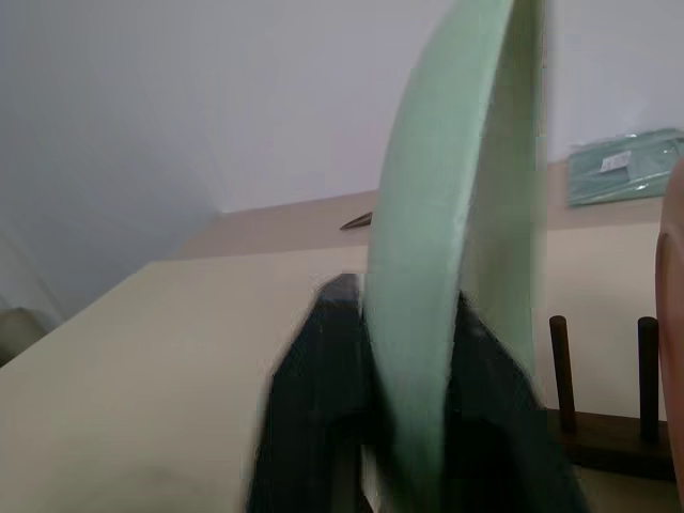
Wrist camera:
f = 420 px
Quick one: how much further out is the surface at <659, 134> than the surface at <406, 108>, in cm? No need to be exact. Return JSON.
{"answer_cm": 41}
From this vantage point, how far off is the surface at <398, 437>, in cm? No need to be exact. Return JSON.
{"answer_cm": 6}
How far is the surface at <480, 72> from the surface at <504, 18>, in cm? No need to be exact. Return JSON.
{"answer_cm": 1}
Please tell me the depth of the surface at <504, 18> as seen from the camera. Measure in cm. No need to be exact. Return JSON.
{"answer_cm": 6}
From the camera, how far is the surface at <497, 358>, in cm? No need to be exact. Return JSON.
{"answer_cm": 6}
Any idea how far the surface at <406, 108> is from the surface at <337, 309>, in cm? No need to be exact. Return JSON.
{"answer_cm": 4}
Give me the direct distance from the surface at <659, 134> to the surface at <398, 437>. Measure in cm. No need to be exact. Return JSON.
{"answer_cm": 58}
